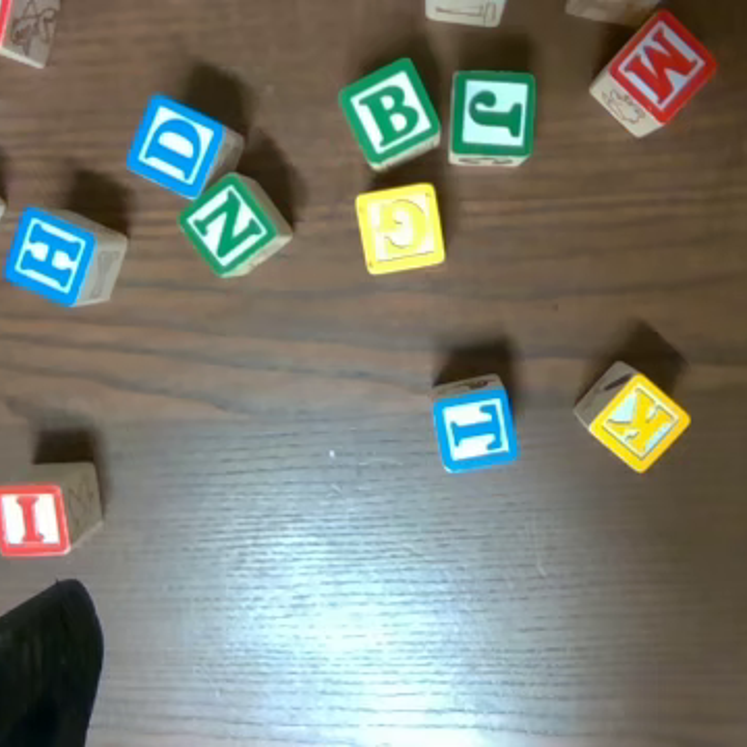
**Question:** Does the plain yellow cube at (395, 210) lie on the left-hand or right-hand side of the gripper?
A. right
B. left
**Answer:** B.

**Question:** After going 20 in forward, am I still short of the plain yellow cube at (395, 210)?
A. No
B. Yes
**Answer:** A.

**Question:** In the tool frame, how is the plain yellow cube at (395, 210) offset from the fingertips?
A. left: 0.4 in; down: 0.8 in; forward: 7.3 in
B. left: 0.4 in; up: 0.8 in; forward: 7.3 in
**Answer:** B.

